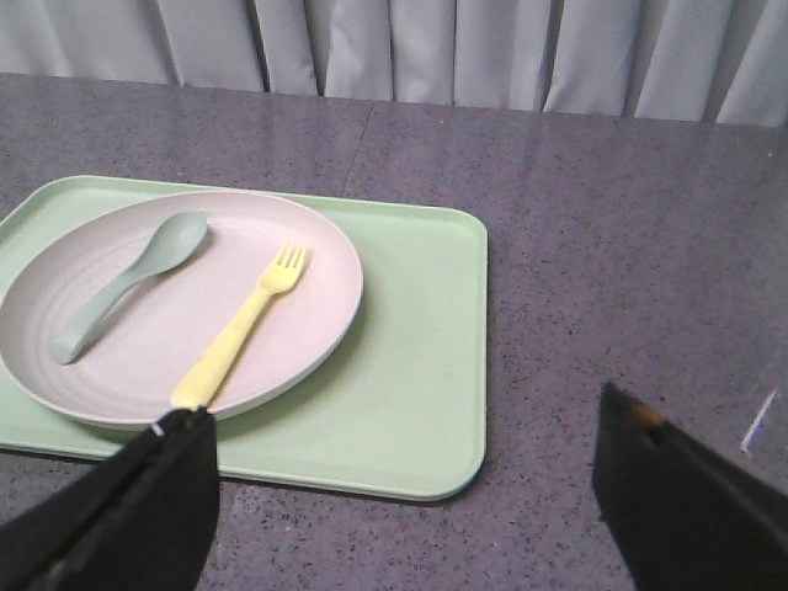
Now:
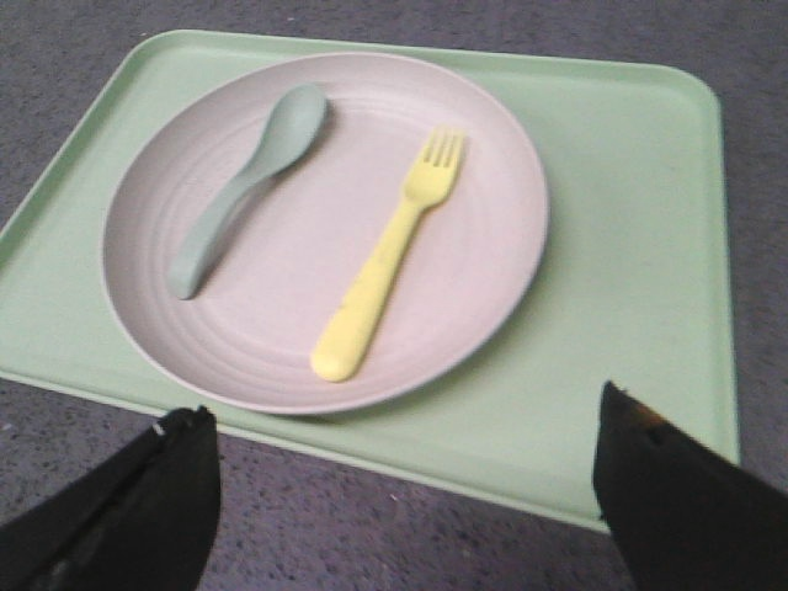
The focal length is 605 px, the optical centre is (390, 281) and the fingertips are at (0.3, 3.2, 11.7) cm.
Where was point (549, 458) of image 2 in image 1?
[357, 456]
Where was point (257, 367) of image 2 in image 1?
[124, 409]
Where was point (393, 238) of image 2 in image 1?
[247, 312]
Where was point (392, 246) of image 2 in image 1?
[245, 318]
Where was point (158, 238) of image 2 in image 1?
[45, 320]
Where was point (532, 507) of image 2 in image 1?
[344, 489]
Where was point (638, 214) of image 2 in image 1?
[431, 300]
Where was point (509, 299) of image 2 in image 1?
[329, 347]
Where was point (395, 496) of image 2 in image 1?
[233, 496]
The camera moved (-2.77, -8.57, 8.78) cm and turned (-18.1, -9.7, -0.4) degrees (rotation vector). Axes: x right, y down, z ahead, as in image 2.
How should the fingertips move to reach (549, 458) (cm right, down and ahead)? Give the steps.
In image 1: (357, 456)
Lens distortion: small
Corrected for the turn = (357, 456) rotated by (18.1, 9.7, 0.4) degrees = (459, 260)
Shift in y = 260 - 458 = -198 px
Pixels from centre = 260 - 281 = -21 px
Depth = (focal length × move down - pixels from centre × move ahead) / shift = (605 × (-8.57) - (-21) × 8.78) / (-198) = (-5184.85 - (-184.38)) / (-198) = -5000.47 / (-198) = 25.3 cm
Right of the camera = (x - centre x) × depth / focal length = (549 - 390) × 25.3 / 605 = 6.6 cm
Down from the camera = (y - centre y) × depth / focal length = (458 - 281) × 25.3 / 605 = 7.4 cm
From the fingertips = (right, down, depth) - fingertips = (6.6, 7.4, 25.3) - (0.3, 3.2, 11.7) = (6.3, 4.2, 13.6) cm
Between the fingers? no
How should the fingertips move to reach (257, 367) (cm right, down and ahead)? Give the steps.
In image 1: (124, 409)
Lens distortion: small
Corrected for the turn = (124, 409) rotated by (18.1, 9.7, 0.4) degrees = (242, 212)
Shift in y = 212 - 367 = -155 px
Pixels from centre = 212 - 281 = -69 px
Depth = (focal length × move down - pixels from centre × move ahead) / shift = (605 × (-8.57) - (-69) × 8.78) / (-155) = (-5184.85 - (-605.82)) / (-155) = -4579.03 / (-155) = 29.5 cm
Right of the camera = (x - centre x) × depth / focal length = (257 - 390) × 29.5 / 605 = -6.5 cm
Down from the camera = (y - centre y) × depth / focal length = (367 - 281) × 29.5 / 605 = 4.2 cm
From the fingertips = (right, down, depth) - fingertips = (-6.5, 4.2, 29.5) - (0.3, 3.2, 11.7) = (-6.8, 1.0, 17.8) cm
Between the fingers? no
